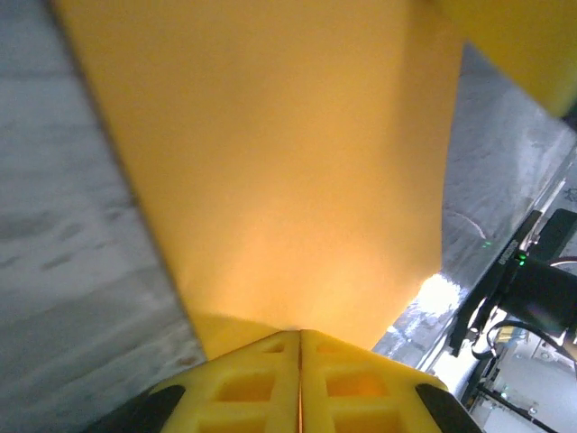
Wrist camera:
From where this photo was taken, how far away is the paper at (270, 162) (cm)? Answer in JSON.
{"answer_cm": 6.4}
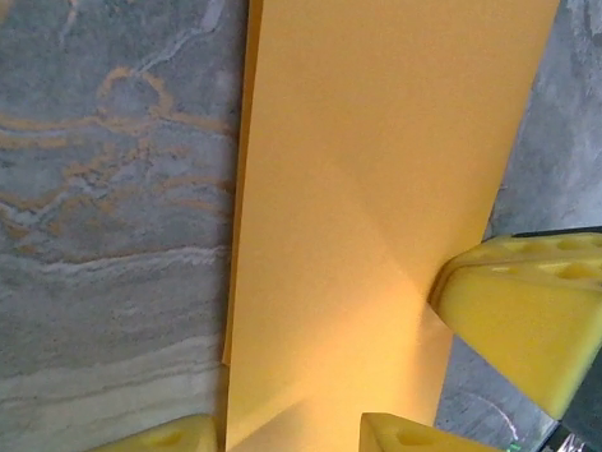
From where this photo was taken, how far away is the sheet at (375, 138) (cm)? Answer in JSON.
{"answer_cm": 9.6}
